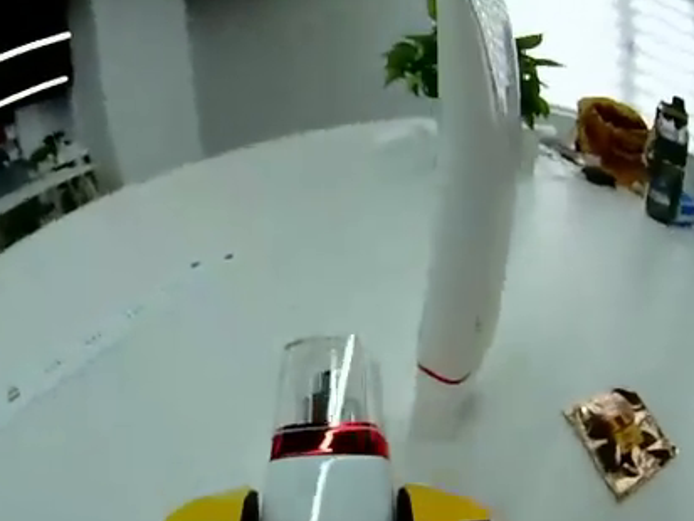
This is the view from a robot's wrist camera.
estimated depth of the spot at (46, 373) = 19 cm
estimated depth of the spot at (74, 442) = 14 cm
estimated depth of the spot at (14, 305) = 28 cm
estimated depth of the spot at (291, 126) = 280 cm
